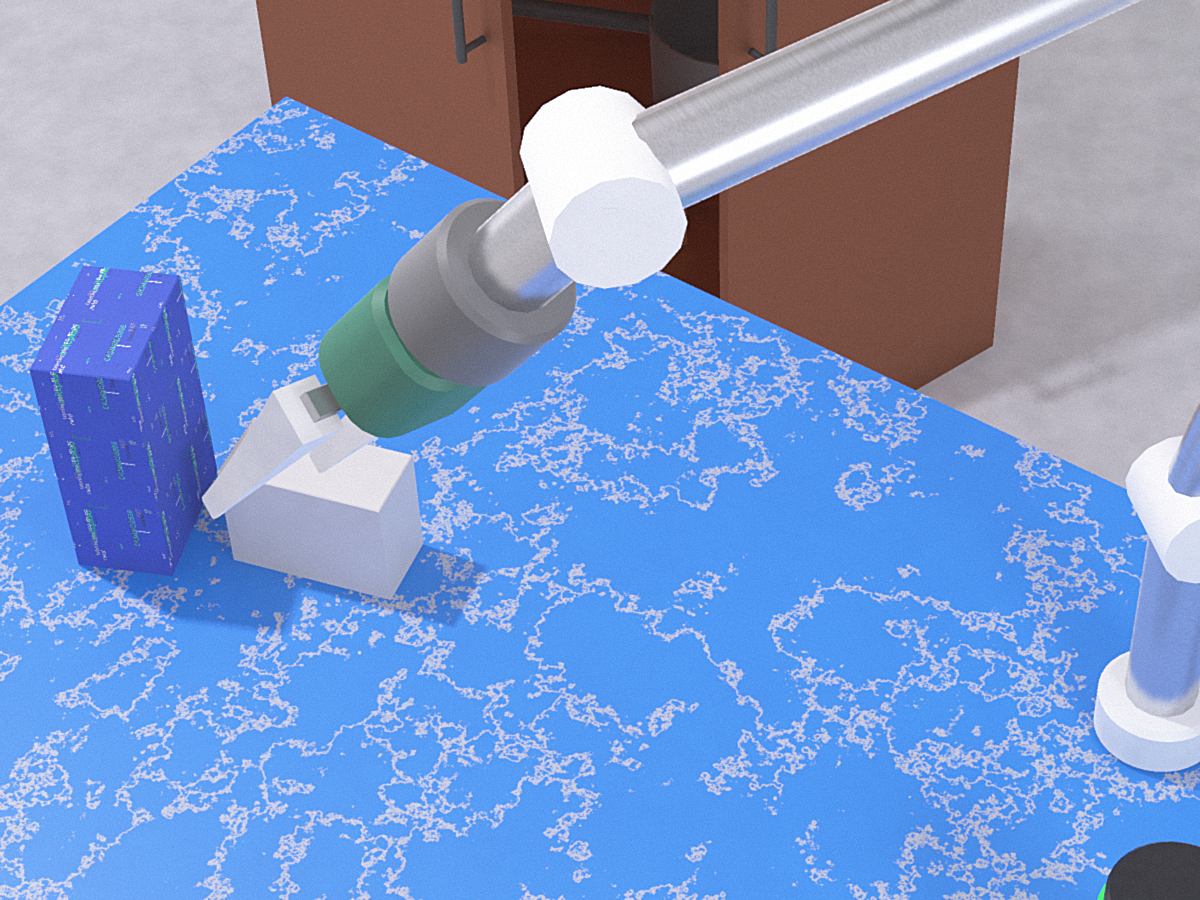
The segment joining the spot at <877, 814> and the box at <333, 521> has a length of 0.37 metres.
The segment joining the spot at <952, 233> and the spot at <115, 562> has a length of 1.49 metres.
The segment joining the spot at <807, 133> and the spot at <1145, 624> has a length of 0.53 metres.
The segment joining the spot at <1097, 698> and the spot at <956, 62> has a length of 0.58 metres.
